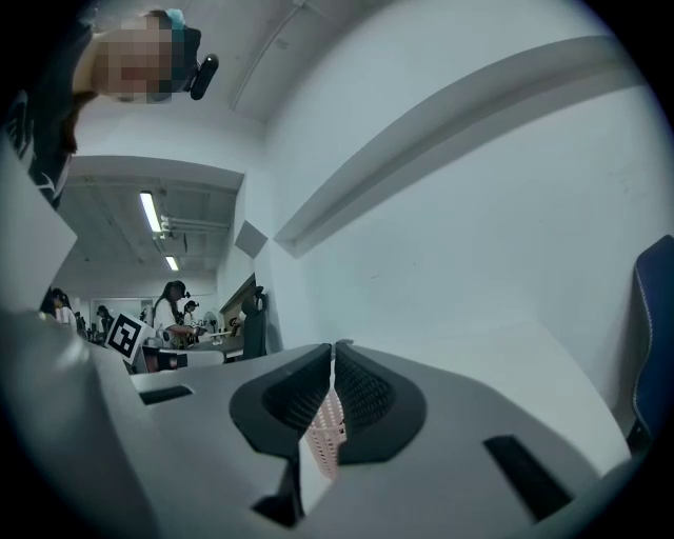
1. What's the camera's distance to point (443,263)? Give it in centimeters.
Looks like 47.2 cm.
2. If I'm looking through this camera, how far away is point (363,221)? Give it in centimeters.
It's 69.8 cm away.
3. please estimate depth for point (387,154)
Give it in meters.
It's about 0.539 m away.
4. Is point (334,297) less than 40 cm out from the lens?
No.
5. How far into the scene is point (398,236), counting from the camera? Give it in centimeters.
Somewhere near 58.5 cm.
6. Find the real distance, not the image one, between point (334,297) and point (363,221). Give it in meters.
approx 0.423 m
